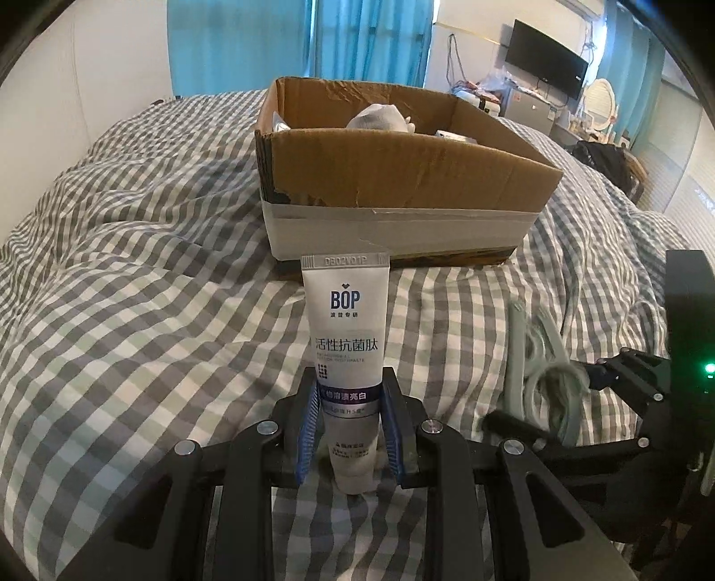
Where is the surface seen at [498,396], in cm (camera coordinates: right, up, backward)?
(9.0, -5.4, -14.1)

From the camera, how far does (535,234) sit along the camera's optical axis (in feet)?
0.790

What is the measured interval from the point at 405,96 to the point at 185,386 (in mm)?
323

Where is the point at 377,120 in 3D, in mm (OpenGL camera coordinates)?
(22, 132, -163)

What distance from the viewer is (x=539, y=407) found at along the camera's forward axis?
139 mm

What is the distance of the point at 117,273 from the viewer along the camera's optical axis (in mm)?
127

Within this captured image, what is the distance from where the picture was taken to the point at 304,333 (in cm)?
15.8

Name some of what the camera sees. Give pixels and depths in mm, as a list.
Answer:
- cardboard box [402,179]: 129 mm
- white BOP toothpaste tube [346,340]: 91 mm

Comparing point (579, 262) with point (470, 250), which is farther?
point (579, 262)

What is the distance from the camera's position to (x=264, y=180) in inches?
4.68

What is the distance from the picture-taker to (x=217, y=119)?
14.18 inches

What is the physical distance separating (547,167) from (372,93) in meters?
0.191

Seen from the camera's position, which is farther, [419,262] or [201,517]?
[419,262]

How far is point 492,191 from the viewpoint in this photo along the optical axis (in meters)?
0.144

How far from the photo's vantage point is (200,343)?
132mm

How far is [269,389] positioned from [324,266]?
0.258ft

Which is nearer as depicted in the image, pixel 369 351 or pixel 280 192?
pixel 369 351

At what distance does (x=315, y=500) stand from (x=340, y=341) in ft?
0.251
